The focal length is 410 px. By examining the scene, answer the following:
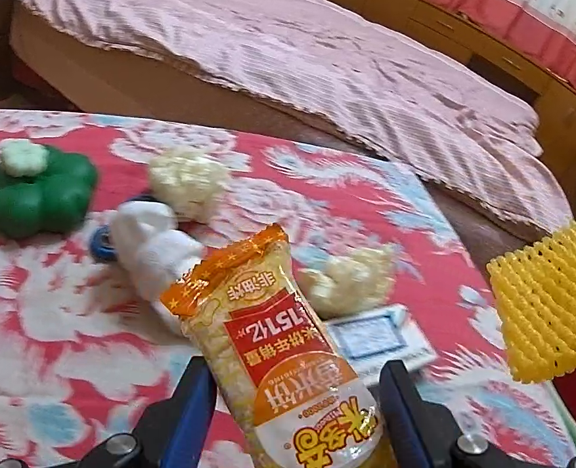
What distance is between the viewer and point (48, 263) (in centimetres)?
23.4

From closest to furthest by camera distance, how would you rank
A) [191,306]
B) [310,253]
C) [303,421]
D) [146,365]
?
[303,421], [191,306], [146,365], [310,253]

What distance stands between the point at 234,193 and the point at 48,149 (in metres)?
0.166

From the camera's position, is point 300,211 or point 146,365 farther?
point 300,211

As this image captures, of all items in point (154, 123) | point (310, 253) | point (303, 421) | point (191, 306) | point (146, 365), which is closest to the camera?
point (303, 421)

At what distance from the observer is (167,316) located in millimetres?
219

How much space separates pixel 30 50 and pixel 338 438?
1.561 metres

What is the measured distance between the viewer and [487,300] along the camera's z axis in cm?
35.9

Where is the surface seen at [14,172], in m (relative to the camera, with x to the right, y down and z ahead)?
(-0.191, -0.046, 0.235)

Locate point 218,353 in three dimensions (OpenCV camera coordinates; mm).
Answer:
(-20, 34, 110)

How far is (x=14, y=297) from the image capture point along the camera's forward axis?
0.206 metres

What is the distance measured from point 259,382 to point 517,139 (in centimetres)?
130.5

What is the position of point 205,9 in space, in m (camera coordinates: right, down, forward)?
(-0.277, -0.753, 1.183)

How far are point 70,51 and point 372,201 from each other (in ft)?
3.621

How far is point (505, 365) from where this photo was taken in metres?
0.295

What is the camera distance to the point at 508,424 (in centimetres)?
24.8

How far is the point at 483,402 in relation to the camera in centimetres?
25.7

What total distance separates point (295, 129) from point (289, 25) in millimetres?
738

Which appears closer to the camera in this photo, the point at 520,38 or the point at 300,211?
the point at 300,211

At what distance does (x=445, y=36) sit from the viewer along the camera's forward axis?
8.529 ft

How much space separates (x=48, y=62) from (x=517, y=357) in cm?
145.9

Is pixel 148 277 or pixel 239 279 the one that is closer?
pixel 239 279

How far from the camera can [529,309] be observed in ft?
0.551
